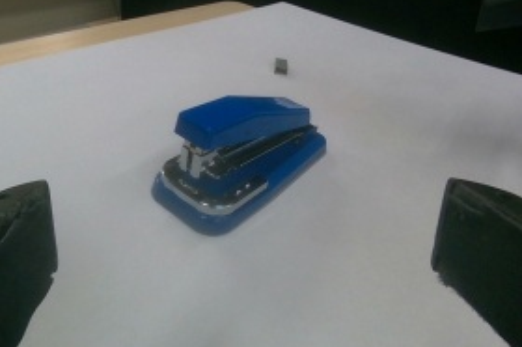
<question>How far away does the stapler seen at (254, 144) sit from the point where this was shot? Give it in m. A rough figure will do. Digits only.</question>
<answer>0.25</answer>
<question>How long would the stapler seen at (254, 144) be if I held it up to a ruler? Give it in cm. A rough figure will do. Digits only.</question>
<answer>11</answer>
